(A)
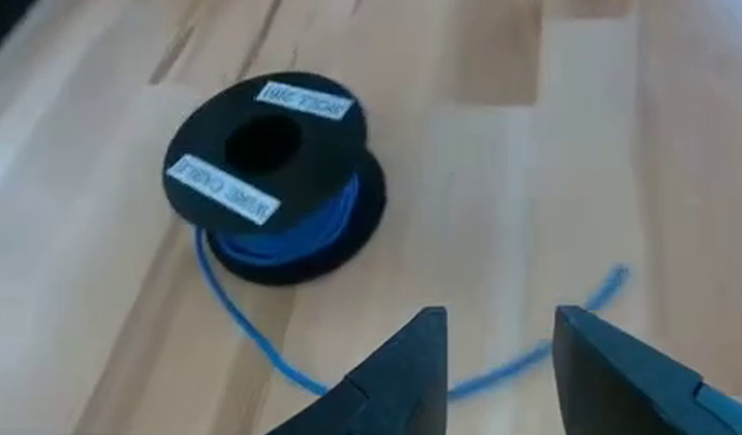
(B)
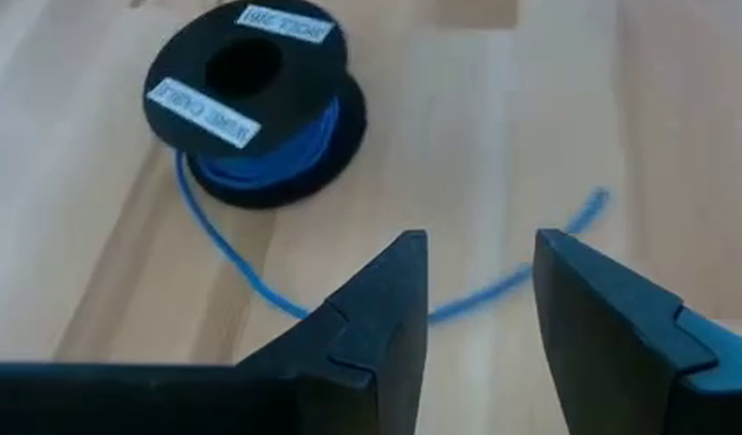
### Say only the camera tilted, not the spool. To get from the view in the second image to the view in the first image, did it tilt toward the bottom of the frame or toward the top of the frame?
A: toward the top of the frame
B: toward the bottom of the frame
A

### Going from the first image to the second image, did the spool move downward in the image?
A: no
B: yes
A

